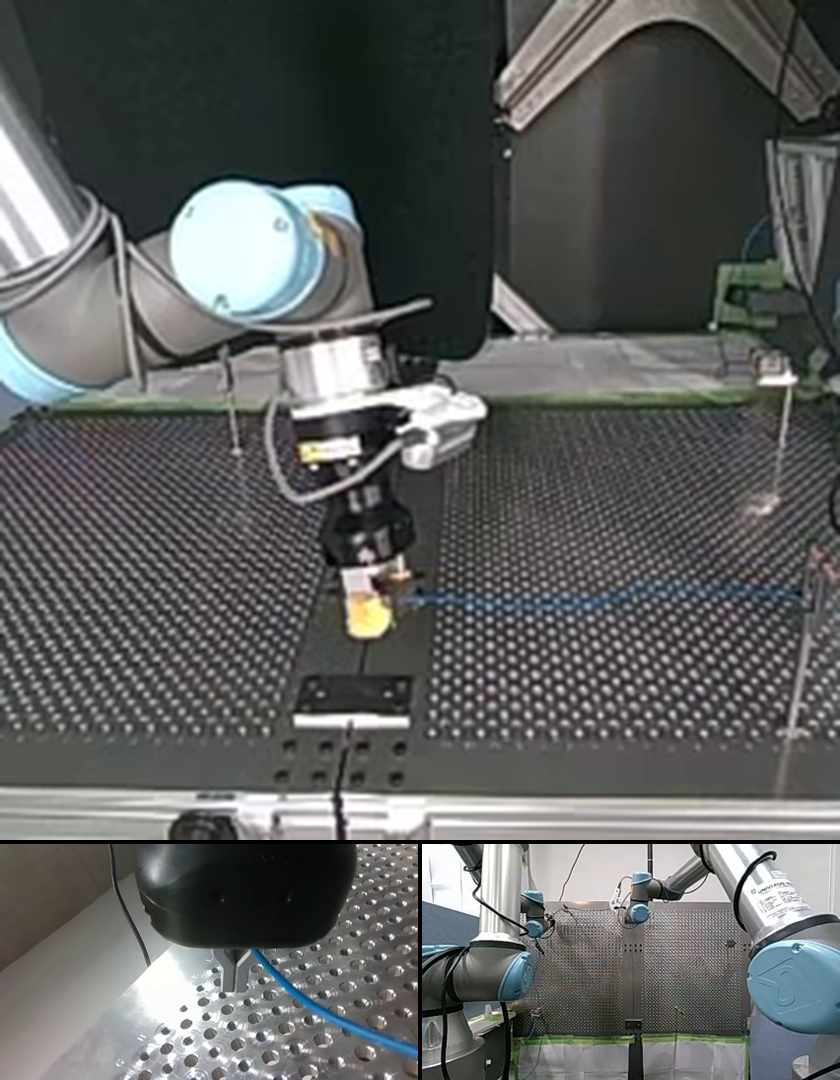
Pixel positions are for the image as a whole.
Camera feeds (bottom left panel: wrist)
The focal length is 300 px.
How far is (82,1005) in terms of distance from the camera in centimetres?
146.8

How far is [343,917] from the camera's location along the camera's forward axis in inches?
8.79

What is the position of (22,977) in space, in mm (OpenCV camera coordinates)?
(-1197, 37, 1891)

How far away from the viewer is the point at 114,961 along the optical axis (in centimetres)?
168.2

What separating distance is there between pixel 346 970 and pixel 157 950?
149.0 cm

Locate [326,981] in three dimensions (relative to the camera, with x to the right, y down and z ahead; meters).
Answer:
(0.070, 0.006, 0.183)

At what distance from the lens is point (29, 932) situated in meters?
2.15

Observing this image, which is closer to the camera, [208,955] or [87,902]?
[208,955]

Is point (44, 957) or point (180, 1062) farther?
point (44, 957)

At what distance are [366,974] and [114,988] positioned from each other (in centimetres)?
143.5

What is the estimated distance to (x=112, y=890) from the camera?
8.405 feet

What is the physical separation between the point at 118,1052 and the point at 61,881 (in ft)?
8.07

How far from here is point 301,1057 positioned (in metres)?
0.15

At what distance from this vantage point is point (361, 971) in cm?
18.0

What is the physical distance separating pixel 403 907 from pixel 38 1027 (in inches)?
63.20

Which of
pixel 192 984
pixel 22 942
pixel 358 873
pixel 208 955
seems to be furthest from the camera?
pixel 22 942

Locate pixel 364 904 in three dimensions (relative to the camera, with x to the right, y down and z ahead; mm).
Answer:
(115, -51, 227)

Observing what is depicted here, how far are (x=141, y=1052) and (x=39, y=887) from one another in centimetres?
239.6

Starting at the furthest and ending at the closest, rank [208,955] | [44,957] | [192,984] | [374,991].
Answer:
1. [44,957]
2. [208,955]
3. [192,984]
4. [374,991]

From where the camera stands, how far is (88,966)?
68.25 inches

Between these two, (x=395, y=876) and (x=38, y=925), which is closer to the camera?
(x=395, y=876)

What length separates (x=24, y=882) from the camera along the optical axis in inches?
81.55

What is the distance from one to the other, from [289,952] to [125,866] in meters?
2.81
